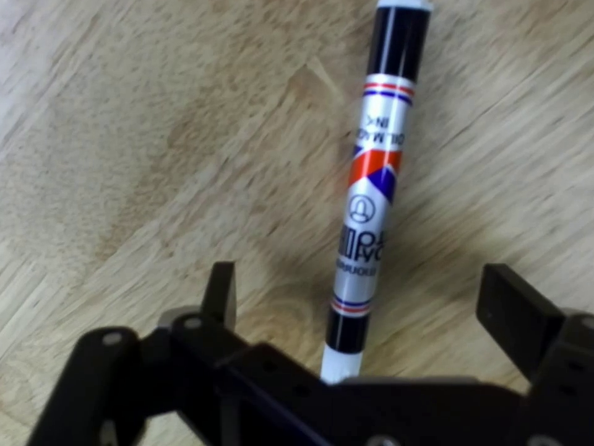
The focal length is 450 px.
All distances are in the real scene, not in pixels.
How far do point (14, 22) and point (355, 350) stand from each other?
16.1 centimetres

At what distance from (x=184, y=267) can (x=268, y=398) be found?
3.81 inches

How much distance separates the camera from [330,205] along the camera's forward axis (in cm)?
16.2

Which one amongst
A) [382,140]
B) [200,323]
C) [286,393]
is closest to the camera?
[286,393]

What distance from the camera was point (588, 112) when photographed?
151mm

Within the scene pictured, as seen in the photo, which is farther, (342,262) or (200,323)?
(342,262)

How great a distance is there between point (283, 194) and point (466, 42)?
0.249 ft

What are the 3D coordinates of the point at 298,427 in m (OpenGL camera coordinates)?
(0.000, -0.035, -0.076)

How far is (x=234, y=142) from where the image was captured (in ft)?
0.51

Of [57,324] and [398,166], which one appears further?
[57,324]

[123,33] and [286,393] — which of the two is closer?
[286,393]

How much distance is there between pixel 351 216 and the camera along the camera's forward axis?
14.9 centimetres

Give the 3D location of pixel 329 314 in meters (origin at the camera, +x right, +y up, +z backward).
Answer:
(0.012, -0.033, -0.165)

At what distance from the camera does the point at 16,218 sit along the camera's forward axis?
16.6 centimetres

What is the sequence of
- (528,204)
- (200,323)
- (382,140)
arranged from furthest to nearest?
(528,204) → (382,140) → (200,323)

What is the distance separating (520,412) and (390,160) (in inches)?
3.22

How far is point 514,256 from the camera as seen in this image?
16.7 centimetres

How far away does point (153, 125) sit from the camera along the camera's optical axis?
155mm

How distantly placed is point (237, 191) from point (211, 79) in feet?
0.13

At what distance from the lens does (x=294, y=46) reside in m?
0.15

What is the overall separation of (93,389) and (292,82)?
0.11 meters

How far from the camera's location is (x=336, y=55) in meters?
0.15

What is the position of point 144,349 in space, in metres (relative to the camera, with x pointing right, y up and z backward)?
(-0.038, -0.031, -0.111)
